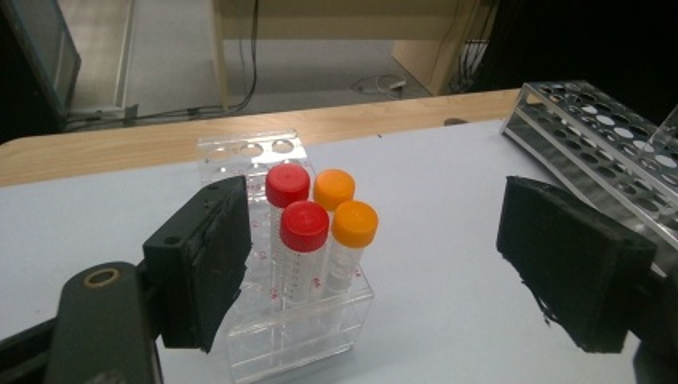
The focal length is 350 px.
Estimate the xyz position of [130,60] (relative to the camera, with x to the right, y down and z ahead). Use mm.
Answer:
(-1100, -698, 1820)

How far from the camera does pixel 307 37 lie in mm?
1466

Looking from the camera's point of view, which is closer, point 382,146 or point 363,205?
point 363,205

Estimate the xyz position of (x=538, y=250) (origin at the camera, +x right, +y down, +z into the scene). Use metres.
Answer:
(0.050, 0.015, 0.086)

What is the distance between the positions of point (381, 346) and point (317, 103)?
1.612 meters

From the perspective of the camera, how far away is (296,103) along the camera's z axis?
1.722m

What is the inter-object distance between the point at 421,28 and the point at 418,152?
1.408 meters

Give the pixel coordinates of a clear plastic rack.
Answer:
(296, 319)

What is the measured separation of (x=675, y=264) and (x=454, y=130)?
25.3 centimetres

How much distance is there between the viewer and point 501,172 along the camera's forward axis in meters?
0.404

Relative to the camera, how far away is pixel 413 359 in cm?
23.7

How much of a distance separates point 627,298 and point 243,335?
15.0 centimetres

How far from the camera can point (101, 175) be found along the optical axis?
318 millimetres

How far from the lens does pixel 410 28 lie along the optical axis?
5.167 ft

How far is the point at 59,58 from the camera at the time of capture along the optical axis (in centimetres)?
137.1

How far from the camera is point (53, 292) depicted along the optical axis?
0.775 ft

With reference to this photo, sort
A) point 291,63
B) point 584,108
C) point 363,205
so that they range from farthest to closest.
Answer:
point 291,63 → point 584,108 → point 363,205

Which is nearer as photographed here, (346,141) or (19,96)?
(346,141)
